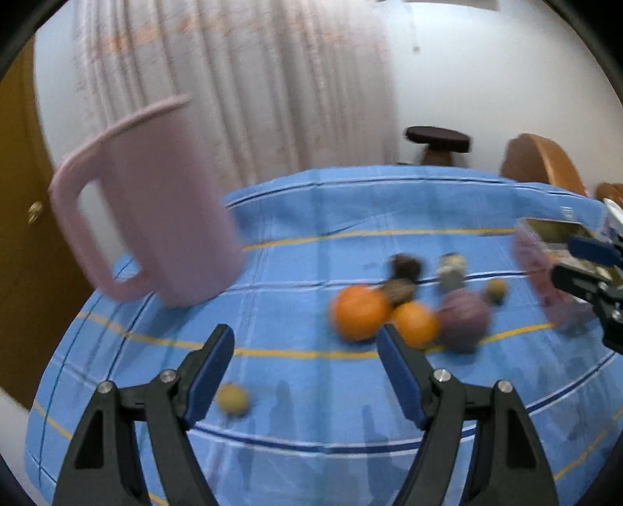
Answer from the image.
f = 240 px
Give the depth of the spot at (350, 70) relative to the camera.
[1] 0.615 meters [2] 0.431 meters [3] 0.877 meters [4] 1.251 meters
4
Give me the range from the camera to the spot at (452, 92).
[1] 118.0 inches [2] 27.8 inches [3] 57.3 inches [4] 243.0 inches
3
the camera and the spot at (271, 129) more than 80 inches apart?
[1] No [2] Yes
1
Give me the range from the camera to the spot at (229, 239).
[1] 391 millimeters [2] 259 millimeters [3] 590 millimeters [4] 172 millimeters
2
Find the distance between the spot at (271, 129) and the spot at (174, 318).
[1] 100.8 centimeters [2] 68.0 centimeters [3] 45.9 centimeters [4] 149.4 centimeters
1
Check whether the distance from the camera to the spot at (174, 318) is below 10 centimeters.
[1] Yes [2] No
2
